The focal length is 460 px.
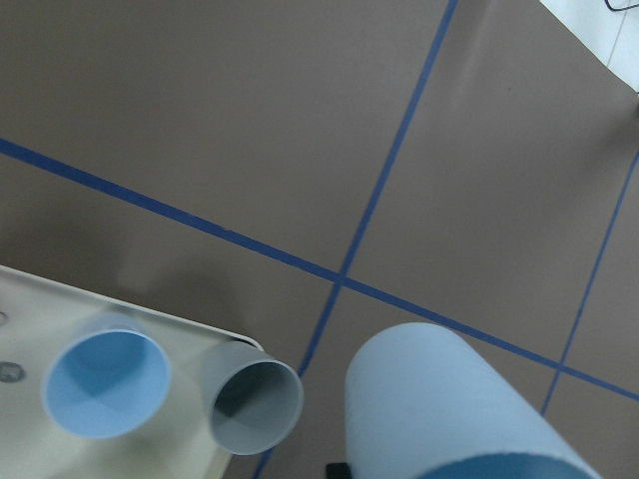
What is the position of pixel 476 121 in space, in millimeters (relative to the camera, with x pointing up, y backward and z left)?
(137, -527, -178)

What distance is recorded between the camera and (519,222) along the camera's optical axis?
1.892 ft

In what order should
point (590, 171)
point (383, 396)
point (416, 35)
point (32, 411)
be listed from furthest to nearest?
point (590, 171) > point (416, 35) > point (32, 411) > point (383, 396)

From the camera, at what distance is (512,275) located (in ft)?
1.908

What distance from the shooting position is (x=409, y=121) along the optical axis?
1.597ft

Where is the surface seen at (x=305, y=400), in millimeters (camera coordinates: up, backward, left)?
(-159, -465, 15)

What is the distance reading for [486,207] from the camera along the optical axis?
21.60 inches

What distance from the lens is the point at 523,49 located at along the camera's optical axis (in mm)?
548

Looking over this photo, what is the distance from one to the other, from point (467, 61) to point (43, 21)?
0.407 metres

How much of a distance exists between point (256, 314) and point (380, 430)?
32.1 cm

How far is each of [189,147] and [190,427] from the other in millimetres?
245

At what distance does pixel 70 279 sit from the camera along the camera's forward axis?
360 mm

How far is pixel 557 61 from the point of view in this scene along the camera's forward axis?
1.891ft

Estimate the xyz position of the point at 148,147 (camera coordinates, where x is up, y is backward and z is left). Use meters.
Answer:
(0.077, -0.375, 0.139)

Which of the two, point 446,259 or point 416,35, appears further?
point 446,259

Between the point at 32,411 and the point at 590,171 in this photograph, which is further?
the point at 590,171

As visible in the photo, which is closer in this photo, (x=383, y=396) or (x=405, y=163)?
(x=383, y=396)

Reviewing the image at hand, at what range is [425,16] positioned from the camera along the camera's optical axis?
482mm

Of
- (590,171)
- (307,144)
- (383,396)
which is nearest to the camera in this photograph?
(383,396)

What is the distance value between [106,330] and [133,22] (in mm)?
237

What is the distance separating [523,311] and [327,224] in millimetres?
310

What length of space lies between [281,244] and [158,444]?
20.4cm

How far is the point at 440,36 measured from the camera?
0.493 meters
